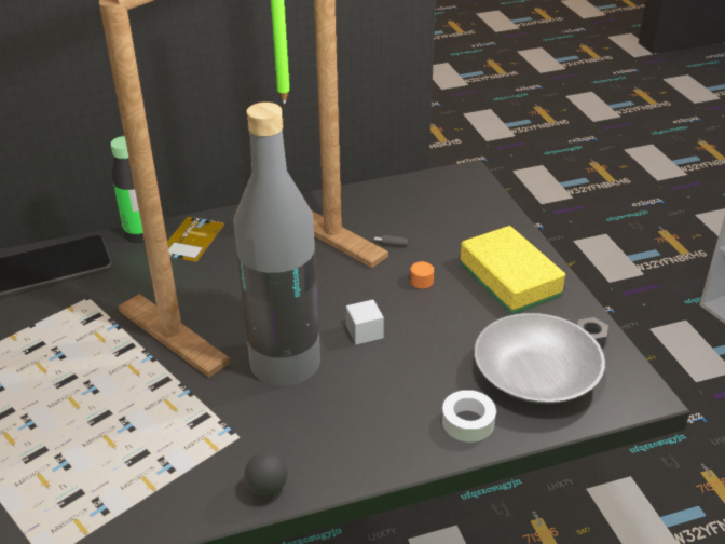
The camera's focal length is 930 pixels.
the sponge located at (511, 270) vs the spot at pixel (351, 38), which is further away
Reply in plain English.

Of the sponge located at (511, 270) and the spot at pixel (351, 38), the one with the larger depth is the spot at pixel (351, 38).

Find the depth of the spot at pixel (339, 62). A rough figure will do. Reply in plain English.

The distance from the camera to the spot at pixel (339, 62) is 140 centimeters.

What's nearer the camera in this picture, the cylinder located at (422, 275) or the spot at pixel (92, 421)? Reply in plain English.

Measured from the camera, the closer of the cylinder located at (422, 275) and the spot at pixel (92, 421) is the spot at pixel (92, 421).

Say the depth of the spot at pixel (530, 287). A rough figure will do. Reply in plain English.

The camera is separated from the spot at pixel (530, 287) by 104 centimeters.

